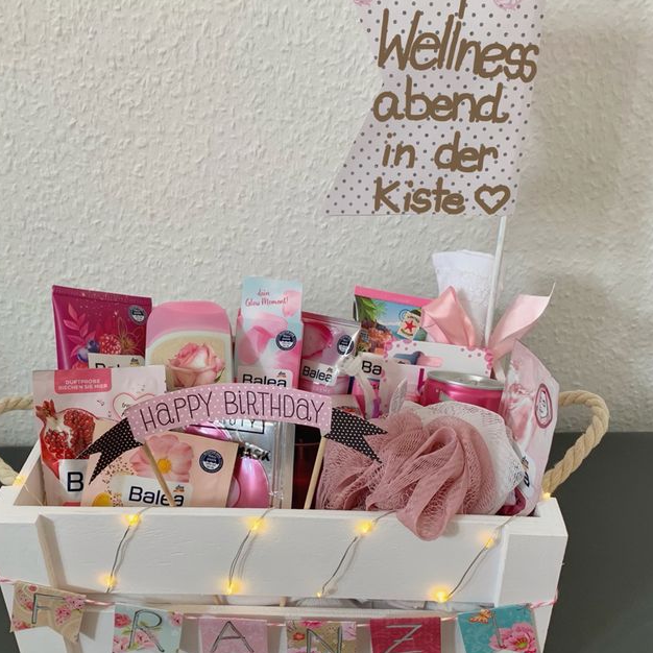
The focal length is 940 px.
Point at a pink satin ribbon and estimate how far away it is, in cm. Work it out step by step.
Pixel: (463, 331)
Edge pixels: (419, 324), (538, 318)
Size in the image = sqrt((538 - 419)**2 + (324 - 318)**2) = 119 px
Real size ~ 9.7 cm
Depth = focal length * real size / size in the image = 940 * 9.7 / 119 = 76.6 cm
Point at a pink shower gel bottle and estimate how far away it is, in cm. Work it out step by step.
Pixel: (190, 343)
Edge pixels: (153, 307), (228, 381)
Size in the image = sqrt((228 - 153)**2 + (381 - 307)**2) = 105 px
Real size ~ 8.1 cm
Depth = focal length * real size / size in the image = 940 * 8.1 / 105 = 72.5 cm
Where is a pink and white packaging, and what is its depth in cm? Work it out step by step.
Pixel: (529, 422)
Edge pixels: (525, 345), (529, 514)
Size in the image = sqrt((529 - 525)**2 + (514 - 345)**2) = 169 px
Real size ~ 12.0 cm
Depth = focal length * real size / size in the image = 940 * 12.0 / 169 = 66.7 cm
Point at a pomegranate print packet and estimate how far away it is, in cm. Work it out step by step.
Pixel: (80, 417)
Edge pixels: (44, 489), (120, 367)
Size in the image = sqrt((120 - 44)**2 + (489 - 367)**2) = 144 px
Real size ~ 10.7 cm
Depth = focal length * real size / size in the image = 940 * 10.7 / 144 = 69.8 cm
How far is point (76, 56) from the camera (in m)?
0.771
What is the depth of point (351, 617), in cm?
66.1
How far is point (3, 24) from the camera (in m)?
0.759
